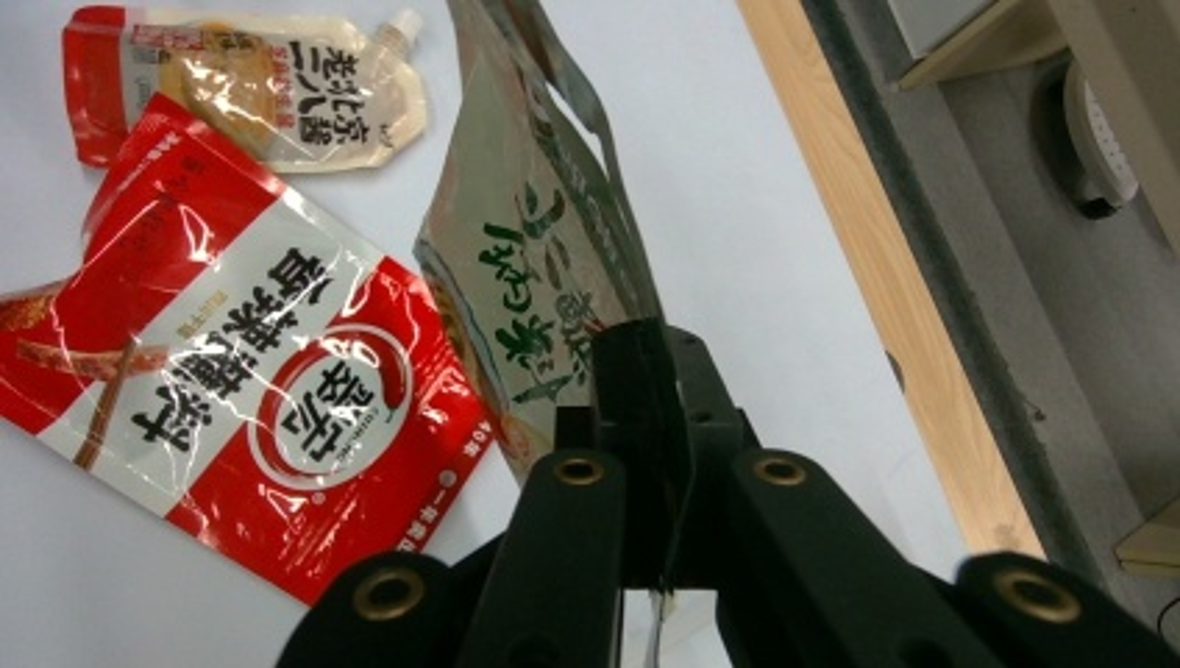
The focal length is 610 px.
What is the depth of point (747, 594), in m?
0.067
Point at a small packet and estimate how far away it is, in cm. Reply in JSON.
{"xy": [310, 90], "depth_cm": 31.8}
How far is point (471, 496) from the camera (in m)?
0.306
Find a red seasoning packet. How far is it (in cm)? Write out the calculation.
Pixel: (232, 368)
Edge pixels: (84, 255), (440, 513)
Size in pixels = sqrt((440 - 84)^2 + (513 - 255)^2) = 440 px
True size ≈ 18.8 cm
Distance = focal length * true size / size in pixels = 610 * 18.8 / 440 = 26.1 cm
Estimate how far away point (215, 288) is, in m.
0.279
